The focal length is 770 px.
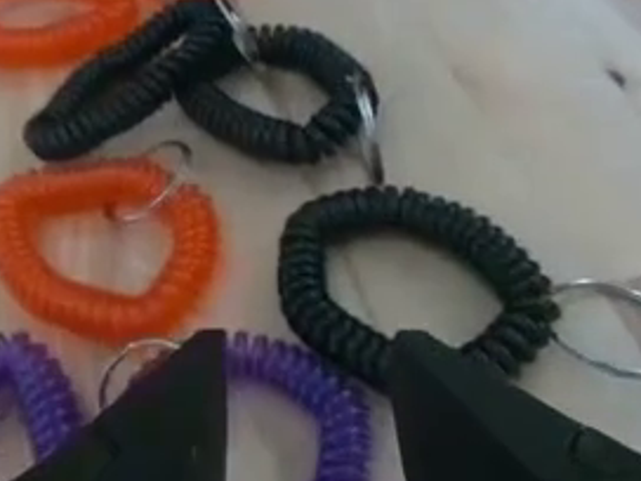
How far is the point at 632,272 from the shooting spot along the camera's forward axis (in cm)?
15.8

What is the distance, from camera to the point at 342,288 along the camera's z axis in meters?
0.162

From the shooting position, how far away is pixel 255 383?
0.150 metres

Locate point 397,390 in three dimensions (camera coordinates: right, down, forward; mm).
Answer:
(10, 20, 106)

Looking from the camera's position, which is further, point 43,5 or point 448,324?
point 43,5

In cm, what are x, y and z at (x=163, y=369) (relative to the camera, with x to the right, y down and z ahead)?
(-1.9, 1.5, 9.0)

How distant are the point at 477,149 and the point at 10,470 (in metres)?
0.123

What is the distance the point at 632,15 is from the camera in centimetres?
20.4

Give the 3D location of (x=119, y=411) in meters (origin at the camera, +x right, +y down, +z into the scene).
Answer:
(-0.021, 0.017, 0.076)

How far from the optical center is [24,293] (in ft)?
0.530

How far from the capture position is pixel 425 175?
17.8 centimetres

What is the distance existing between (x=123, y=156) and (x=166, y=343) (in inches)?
2.27

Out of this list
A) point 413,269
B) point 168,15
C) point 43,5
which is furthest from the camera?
point 43,5

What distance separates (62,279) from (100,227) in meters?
0.020

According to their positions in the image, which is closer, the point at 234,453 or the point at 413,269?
the point at 234,453

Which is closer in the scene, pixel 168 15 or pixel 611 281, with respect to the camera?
pixel 611 281

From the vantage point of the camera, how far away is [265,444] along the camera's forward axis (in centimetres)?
14.3

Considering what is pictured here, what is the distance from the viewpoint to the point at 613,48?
19.7cm

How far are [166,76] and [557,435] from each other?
13.9 cm

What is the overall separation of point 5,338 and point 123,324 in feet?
0.088

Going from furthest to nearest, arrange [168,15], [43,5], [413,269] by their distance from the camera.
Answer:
1. [43,5]
2. [168,15]
3. [413,269]

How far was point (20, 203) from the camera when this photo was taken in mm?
176

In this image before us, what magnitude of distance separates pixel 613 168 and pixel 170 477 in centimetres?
13.9
